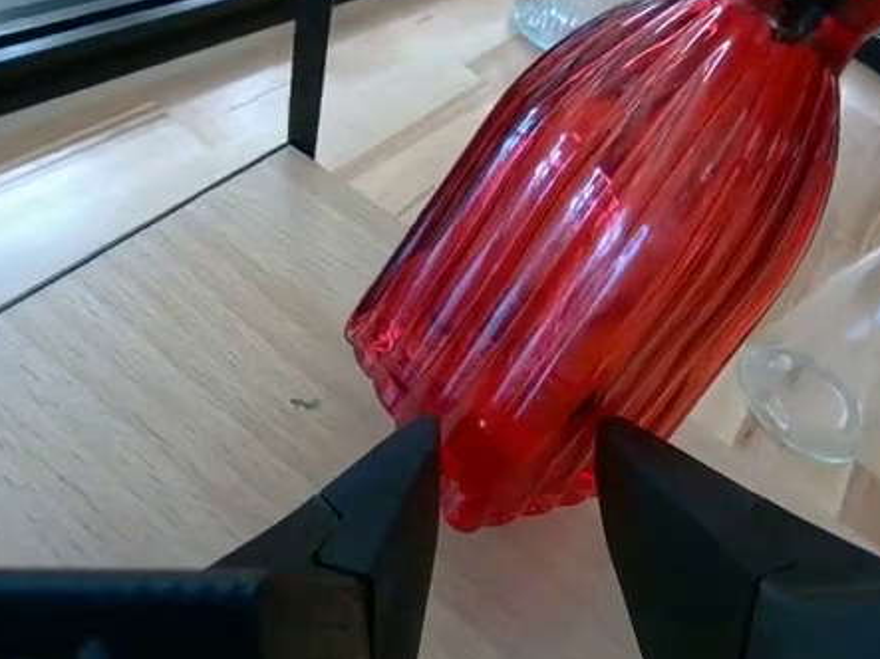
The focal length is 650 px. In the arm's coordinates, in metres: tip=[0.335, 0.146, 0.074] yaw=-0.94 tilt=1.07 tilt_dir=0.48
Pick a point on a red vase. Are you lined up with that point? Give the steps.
Red vase: at (586, 274)
Where the gripper would land if lowered vertically: (528, 445)
Gap right in the image ≈ -0.001 m
Gap up in the image ≈ 0.013 m
Image right, in the arm's axes = (cos(yaw), sin(yaw)) = (cos(-0.94), sin(-0.94)) = (0.590, -0.808)
Image up, in the arm's axes = (-sin(yaw), cos(yaw)) = (0.808, 0.590)
Move = gap right · image right + gap up · image up = -0.001 · (0.590, -0.808) + 0.013 · (0.808, 0.590) = (0.010, 0.008) m
Goal = tip + move = (0.335, 0.146) + (0.010, 0.008) = (0.345, 0.154) m
Distance to move = √(0.010² + 0.008²) = 0.013 m
Lined up (within 0.02 m)? 0.013 < 0.02, so yes
